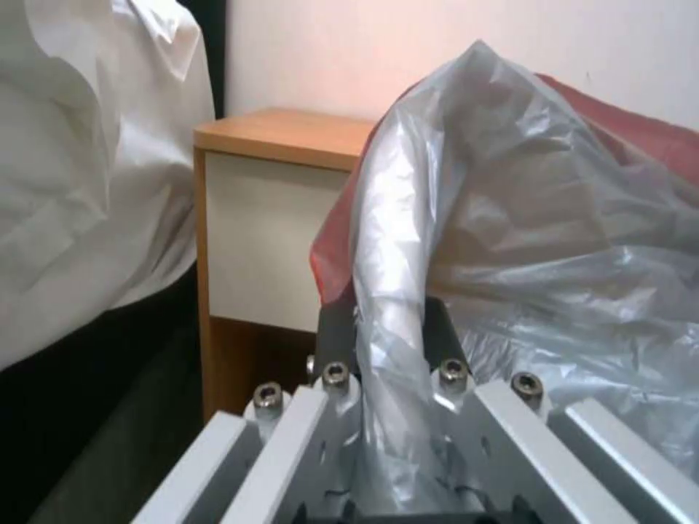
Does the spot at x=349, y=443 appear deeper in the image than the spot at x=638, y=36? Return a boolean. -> False
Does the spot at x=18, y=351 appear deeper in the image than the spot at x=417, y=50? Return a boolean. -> False
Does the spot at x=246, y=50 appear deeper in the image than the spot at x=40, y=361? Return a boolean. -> True
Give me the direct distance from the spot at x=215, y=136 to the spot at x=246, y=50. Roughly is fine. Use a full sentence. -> The distance of the spot at x=215, y=136 from the spot at x=246, y=50 is about 354 mm.
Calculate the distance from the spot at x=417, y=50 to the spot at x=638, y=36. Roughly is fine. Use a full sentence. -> The distance of the spot at x=417, y=50 from the spot at x=638, y=36 is about 377 mm.
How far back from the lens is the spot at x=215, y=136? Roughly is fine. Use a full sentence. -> Looking through the camera, the spot at x=215, y=136 is about 363 mm away.
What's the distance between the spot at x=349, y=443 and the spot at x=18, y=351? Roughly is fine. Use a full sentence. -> Measured point to point, the spot at x=349, y=443 and the spot at x=18, y=351 are 279 mm apart.
